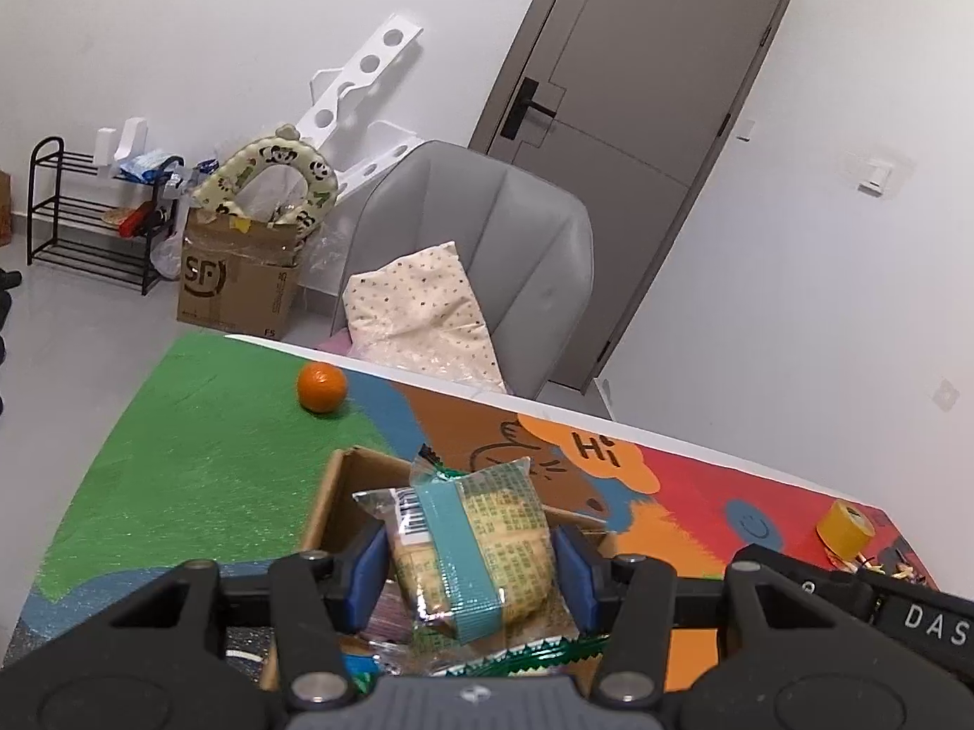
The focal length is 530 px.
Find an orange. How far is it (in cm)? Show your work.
Pixel: (322, 388)
Opposite edges: (322, 363), (322, 416)
Size in pixels = 416 − 363 = 53 px
Real size ≈ 4.4 cm
Distance = focal length × real size ÷ size in pixels = 530 × 4.4 ÷ 53 = 44.0 cm
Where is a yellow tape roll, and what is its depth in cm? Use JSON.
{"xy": [844, 527], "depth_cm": 56.1}
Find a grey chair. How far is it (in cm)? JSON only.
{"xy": [478, 249], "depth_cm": 103.6}
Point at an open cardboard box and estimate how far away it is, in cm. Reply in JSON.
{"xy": [330, 495], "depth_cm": 23.6}
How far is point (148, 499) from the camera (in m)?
0.290
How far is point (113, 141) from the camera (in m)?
1.298
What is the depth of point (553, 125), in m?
1.658
